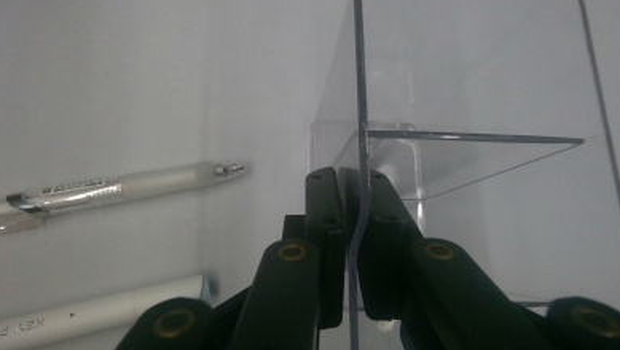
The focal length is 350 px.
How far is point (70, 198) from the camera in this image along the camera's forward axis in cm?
14.7

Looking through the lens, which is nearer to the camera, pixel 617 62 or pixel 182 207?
pixel 182 207

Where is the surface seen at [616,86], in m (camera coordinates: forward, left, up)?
(0.234, -0.206, 0.060)

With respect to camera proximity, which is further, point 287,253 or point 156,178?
point 156,178

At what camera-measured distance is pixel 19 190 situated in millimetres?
149

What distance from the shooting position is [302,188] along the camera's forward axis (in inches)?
6.87

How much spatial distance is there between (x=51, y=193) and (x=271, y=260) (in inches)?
5.10

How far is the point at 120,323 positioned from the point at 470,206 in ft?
0.574

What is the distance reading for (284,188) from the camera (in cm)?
17.3

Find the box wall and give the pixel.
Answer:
(359, 102)

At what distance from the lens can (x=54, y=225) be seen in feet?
0.487

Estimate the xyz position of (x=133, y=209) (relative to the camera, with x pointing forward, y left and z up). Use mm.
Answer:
(157, 81, -16)

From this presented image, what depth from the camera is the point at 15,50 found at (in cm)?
16.1

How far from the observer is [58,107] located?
15.9 cm

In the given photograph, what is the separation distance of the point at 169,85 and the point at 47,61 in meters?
0.057

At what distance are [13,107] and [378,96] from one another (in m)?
0.179

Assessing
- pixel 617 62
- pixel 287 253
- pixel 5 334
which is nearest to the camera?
pixel 287 253

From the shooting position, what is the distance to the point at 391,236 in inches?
2.87
